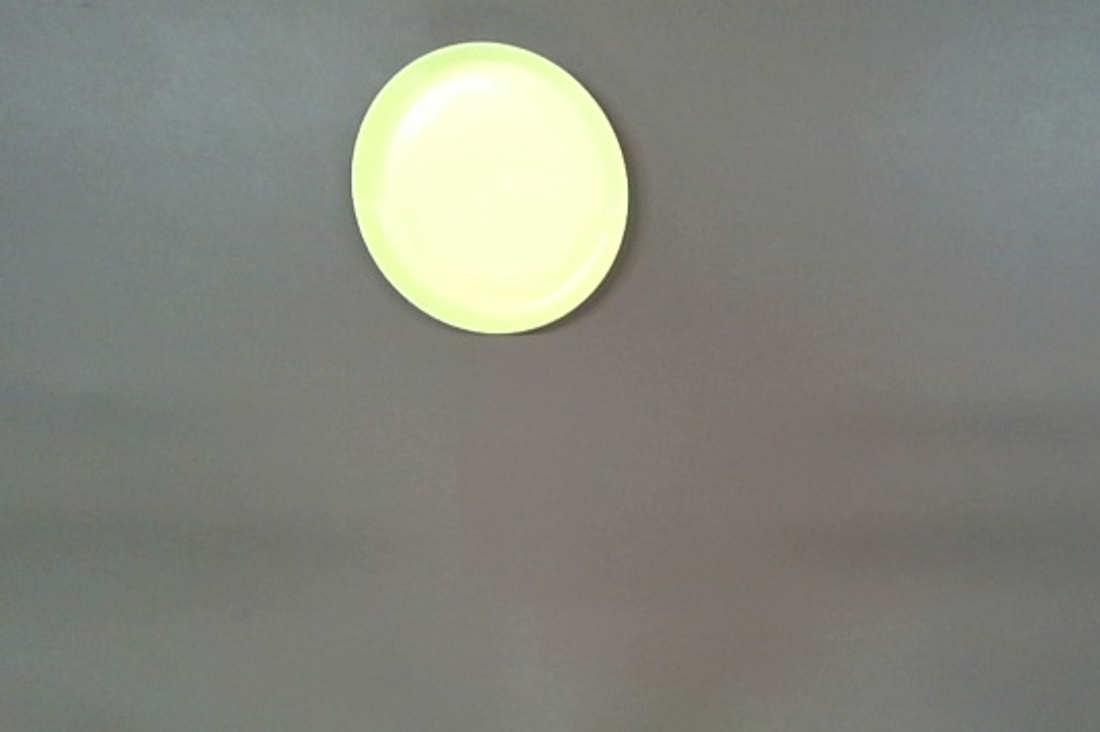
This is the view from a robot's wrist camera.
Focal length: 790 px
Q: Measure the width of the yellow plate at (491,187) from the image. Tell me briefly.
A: Around 18.6 cm, I'd say.
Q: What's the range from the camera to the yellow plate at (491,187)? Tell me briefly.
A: 54.0 cm or so.
